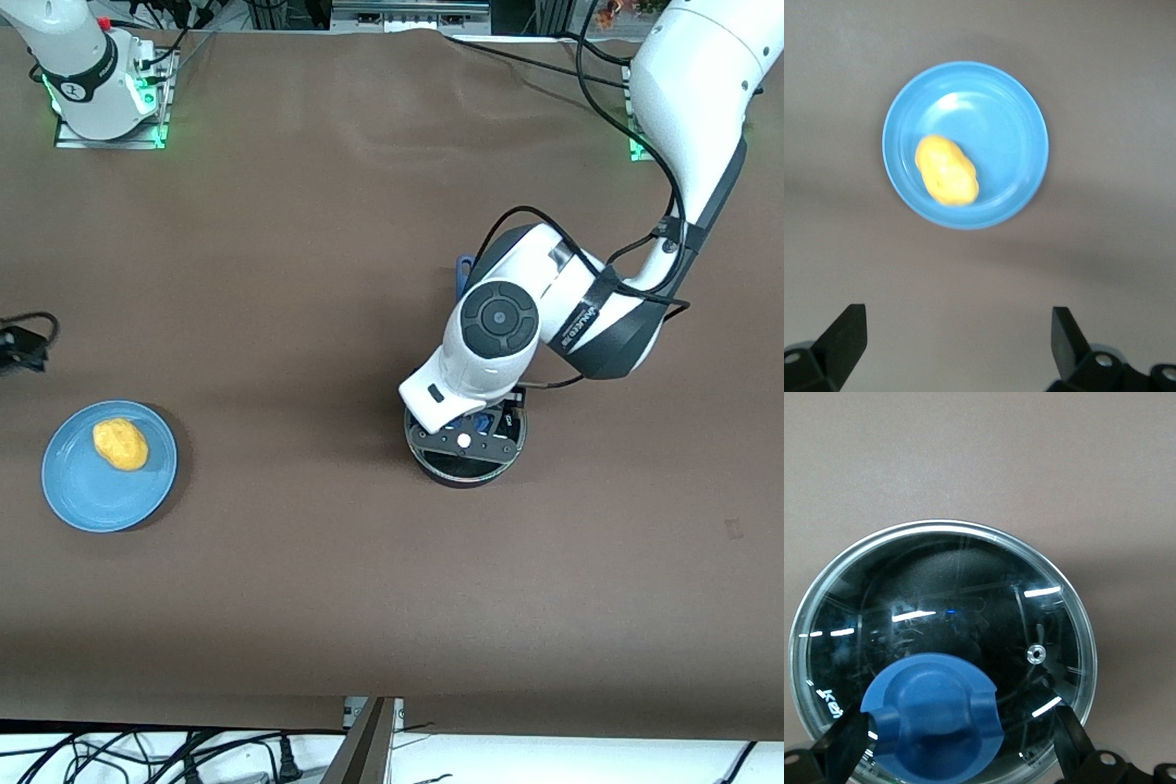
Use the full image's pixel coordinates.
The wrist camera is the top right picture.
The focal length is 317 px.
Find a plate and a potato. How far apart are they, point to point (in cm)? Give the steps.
Plate: pixel (1021, 138), depth ≈ 38.9 cm
Potato: pixel (946, 171), depth ≈ 35.6 cm
Gap across the image ≈ 9.8 cm
Depth gap = 38.9 − 35.6 = 3.3 cm
Straight-line distance = √(gap across the image² + depth gap²) = √(9.8² + 3.3²) = 10.3 cm
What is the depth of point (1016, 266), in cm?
44.0
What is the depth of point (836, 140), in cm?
40.0
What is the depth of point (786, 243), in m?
0.437
